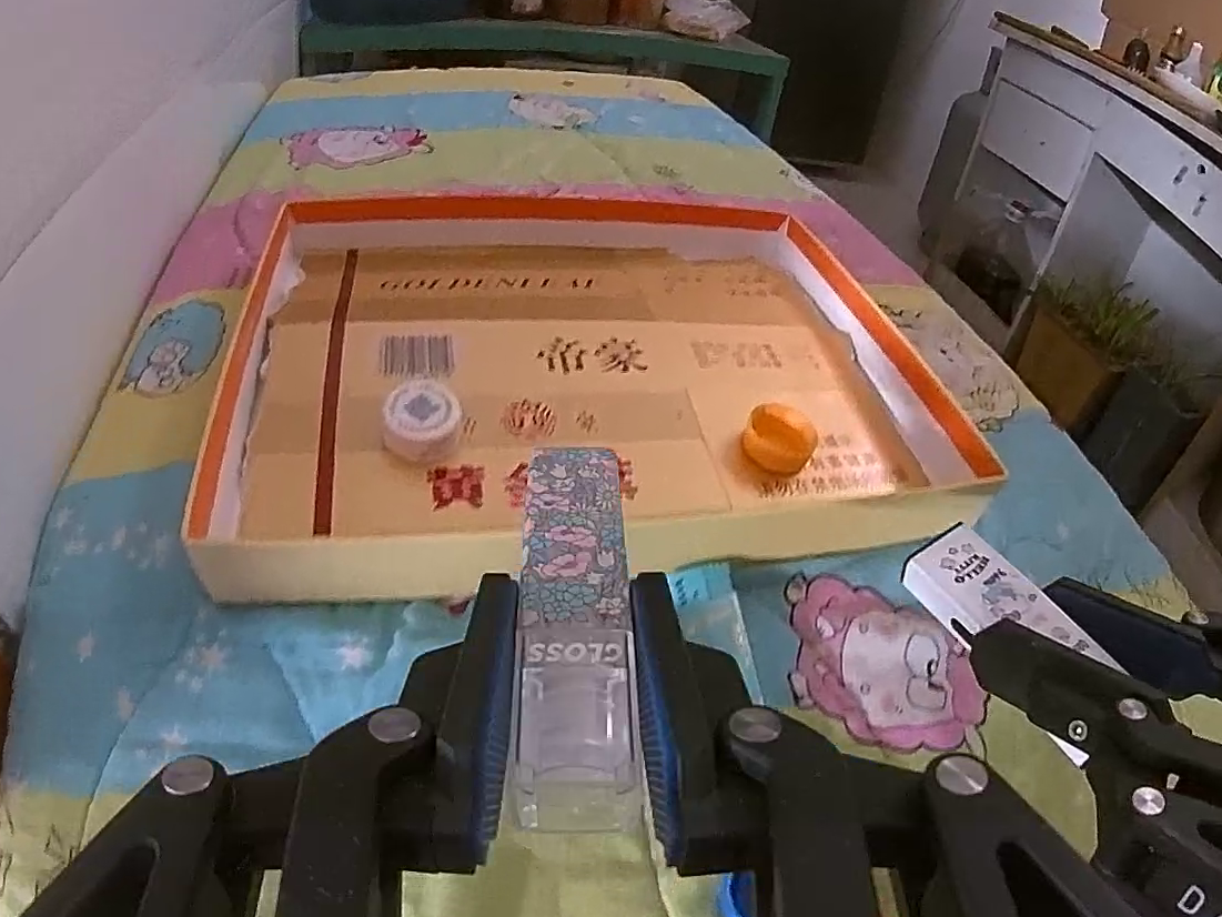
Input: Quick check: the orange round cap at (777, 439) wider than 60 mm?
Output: No.
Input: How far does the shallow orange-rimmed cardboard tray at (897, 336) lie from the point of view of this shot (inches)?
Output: Around 12.0 in.
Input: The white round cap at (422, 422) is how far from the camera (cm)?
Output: Around 24.2 cm.
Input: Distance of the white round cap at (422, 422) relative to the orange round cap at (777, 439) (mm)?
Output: Around 143 mm.
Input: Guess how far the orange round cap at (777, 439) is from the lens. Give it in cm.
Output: Around 27.4 cm.
